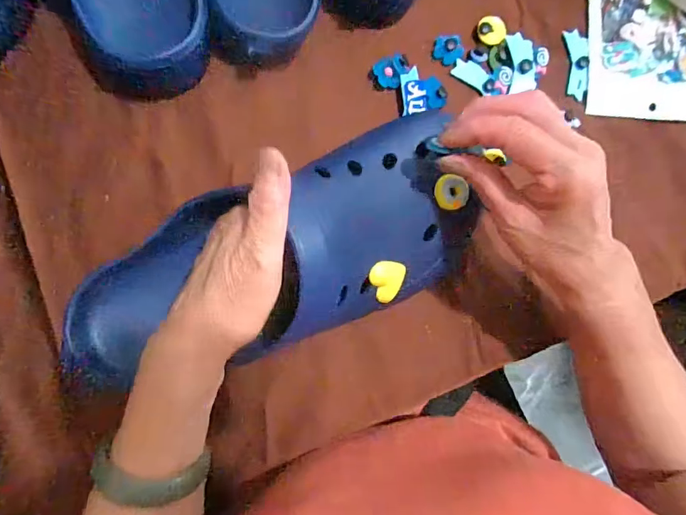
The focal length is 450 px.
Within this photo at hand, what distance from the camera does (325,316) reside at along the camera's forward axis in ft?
1.116

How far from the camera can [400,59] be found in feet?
1.191

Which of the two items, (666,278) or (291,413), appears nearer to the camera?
(291,413)

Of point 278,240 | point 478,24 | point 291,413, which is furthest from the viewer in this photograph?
point 478,24

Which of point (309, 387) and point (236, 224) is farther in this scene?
point (309, 387)

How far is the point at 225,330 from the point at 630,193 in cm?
38.0

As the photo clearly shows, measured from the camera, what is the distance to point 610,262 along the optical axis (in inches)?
10.17

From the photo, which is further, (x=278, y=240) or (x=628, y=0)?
(x=628, y=0)

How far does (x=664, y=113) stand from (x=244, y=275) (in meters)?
0.403

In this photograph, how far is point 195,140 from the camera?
35.5cm

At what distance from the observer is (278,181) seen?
23.2cm

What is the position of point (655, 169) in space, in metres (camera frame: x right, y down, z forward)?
(0.282, -0.079, 0.409)

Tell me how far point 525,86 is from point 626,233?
164 mm

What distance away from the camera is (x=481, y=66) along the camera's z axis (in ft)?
1.265

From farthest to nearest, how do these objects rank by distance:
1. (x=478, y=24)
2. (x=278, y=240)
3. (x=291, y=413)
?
(x=478, y=24)
(x=291, y=413)
(x=278, y=240)

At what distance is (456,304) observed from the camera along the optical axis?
0.360 meters

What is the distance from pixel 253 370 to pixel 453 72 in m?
0.294

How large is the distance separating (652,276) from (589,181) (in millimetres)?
238

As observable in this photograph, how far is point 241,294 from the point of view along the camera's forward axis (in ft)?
0.764

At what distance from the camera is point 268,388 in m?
0.333

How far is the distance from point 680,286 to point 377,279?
29.4 cm

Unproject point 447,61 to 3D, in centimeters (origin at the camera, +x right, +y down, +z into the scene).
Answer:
(8.8, -16.6, 38.5)

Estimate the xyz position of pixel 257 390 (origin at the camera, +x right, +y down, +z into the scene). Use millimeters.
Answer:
(-62, 97, 331)
